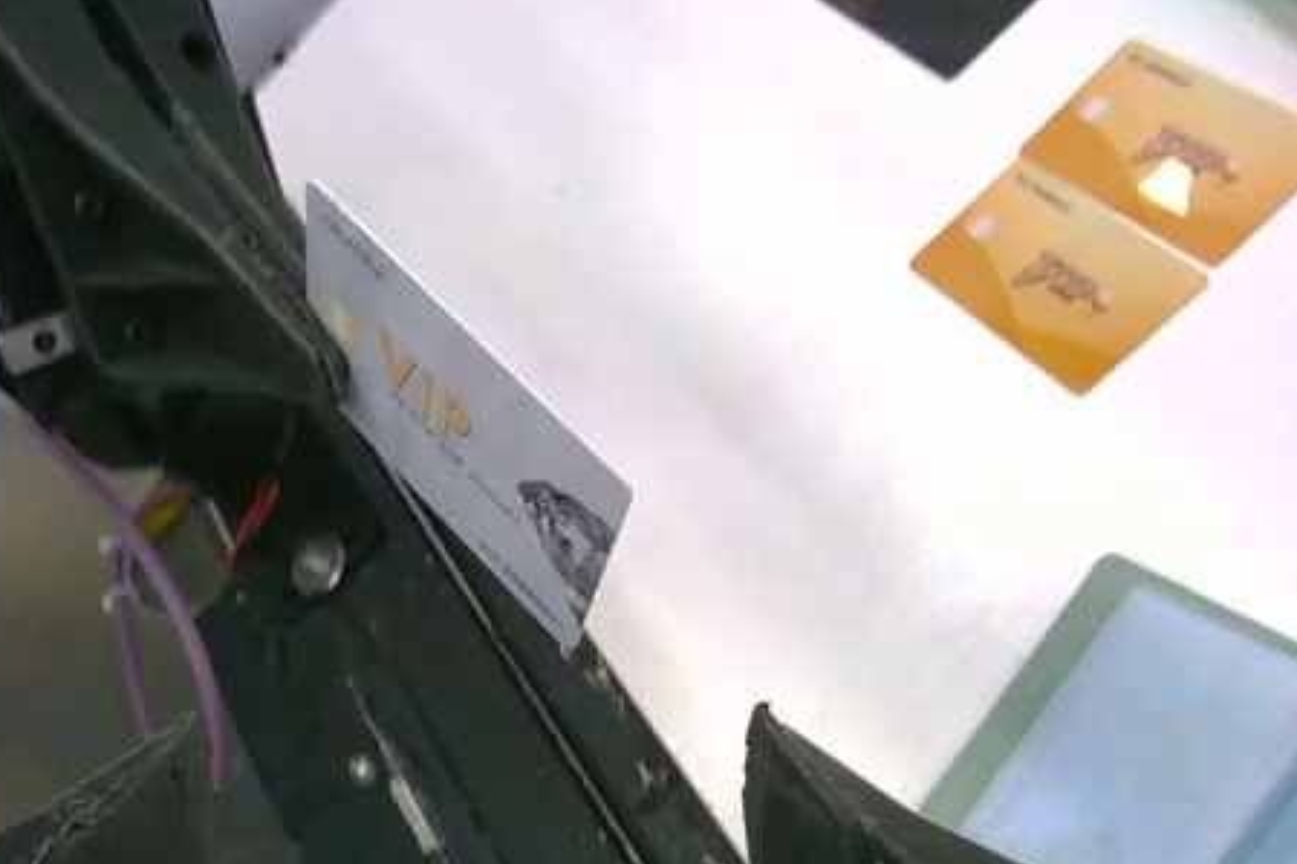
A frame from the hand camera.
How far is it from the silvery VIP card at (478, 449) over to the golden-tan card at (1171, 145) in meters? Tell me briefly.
About 0.313 metres, straight-line.

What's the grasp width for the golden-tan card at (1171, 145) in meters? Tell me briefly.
My estimate is 0.055 metres.

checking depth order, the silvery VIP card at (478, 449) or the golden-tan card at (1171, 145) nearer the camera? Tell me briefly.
Looks like the silvery VIP card.

